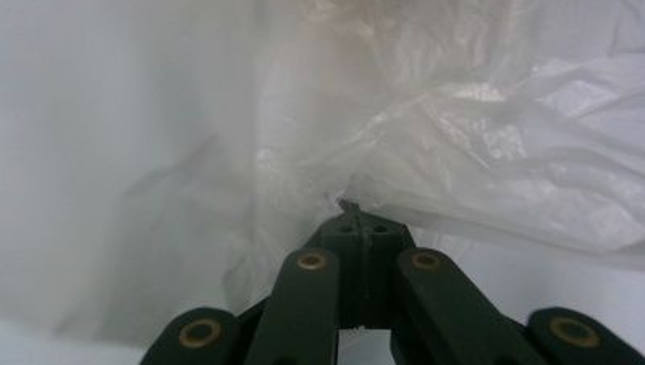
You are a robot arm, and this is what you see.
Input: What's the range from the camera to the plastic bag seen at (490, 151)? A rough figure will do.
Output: The plastic bag seen at (490, 151) has a depth from the camera of 5 inches.
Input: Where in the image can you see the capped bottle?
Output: This photo doesn't show any capped bottle.
